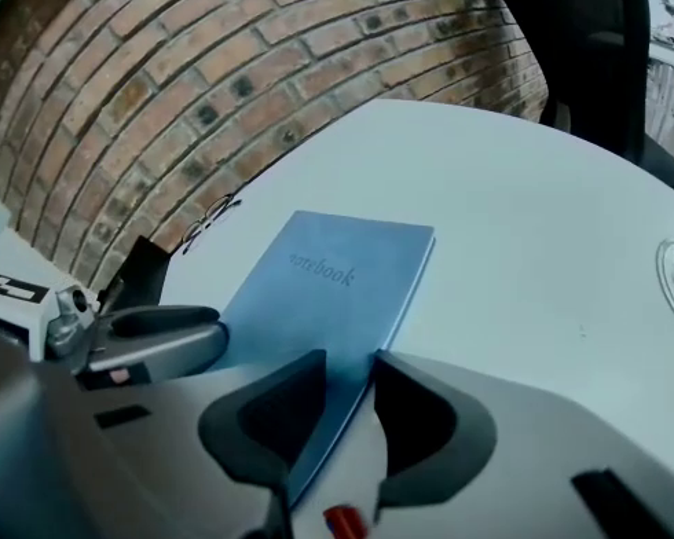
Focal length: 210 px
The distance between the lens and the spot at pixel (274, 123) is thirteen inches.
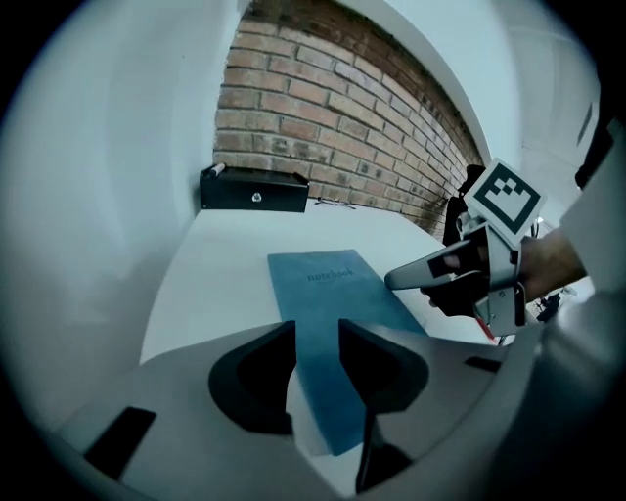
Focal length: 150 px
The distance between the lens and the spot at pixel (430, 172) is twenty-six inches.
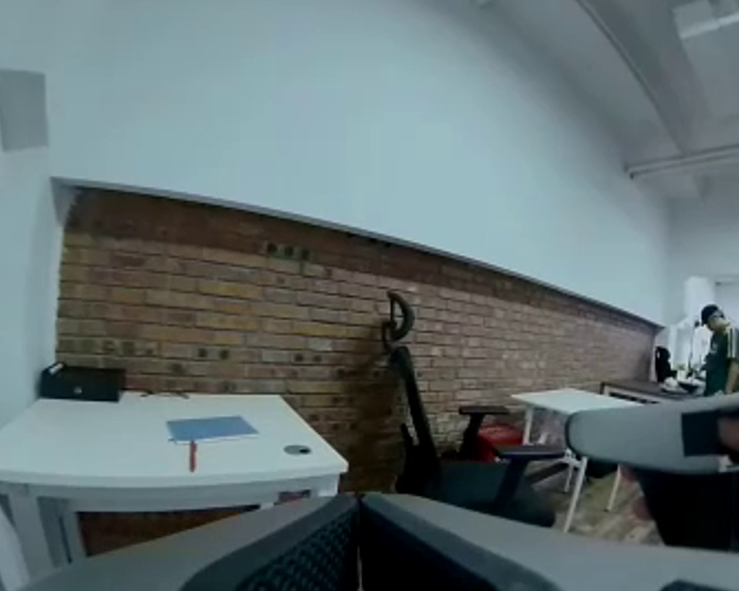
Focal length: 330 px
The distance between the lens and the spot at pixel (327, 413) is fifty-two inches.
